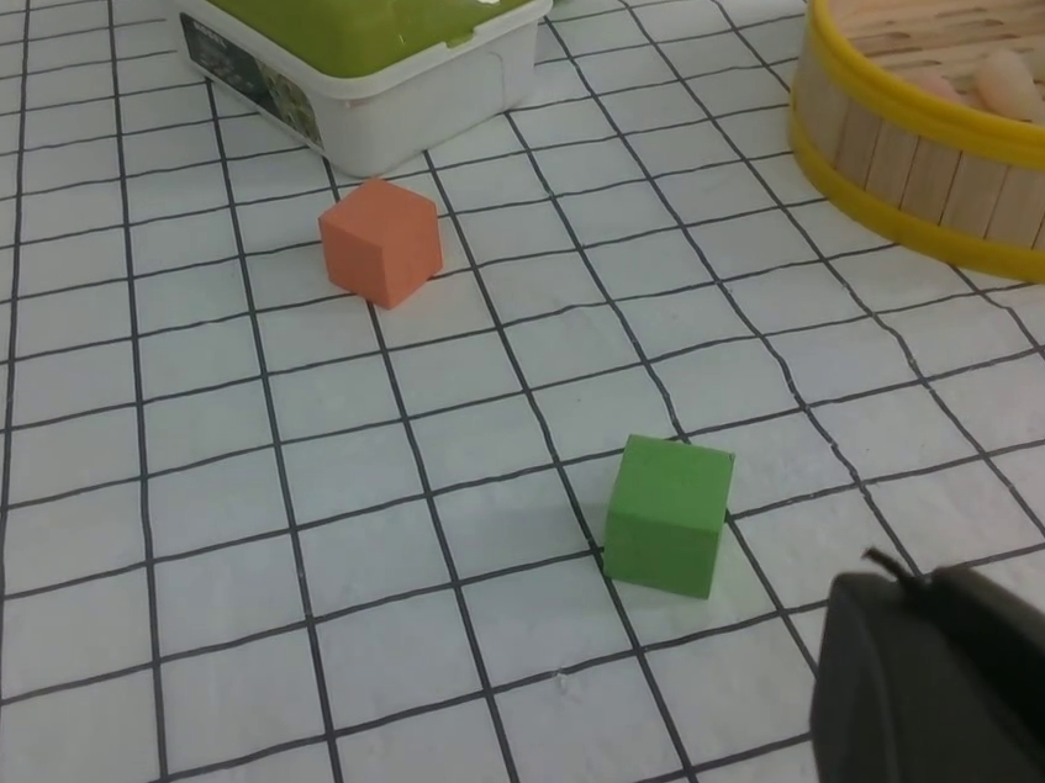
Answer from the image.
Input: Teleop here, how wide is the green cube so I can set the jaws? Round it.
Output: It's about 3 cm across.
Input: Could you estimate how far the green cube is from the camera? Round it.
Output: Roughly 35 cm.
